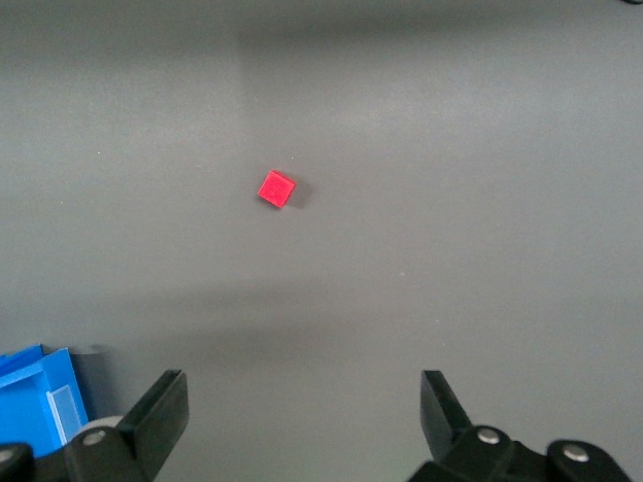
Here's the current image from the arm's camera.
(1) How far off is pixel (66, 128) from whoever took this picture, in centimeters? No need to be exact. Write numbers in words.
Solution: fifty-four centimetres
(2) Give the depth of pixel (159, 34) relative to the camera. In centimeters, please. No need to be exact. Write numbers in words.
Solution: fifty-two centimetres
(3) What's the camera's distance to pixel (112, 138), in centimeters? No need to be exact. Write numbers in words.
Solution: fifty-four centimetres
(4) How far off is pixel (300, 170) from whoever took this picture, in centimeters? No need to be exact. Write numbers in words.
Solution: fifty-four centimetres
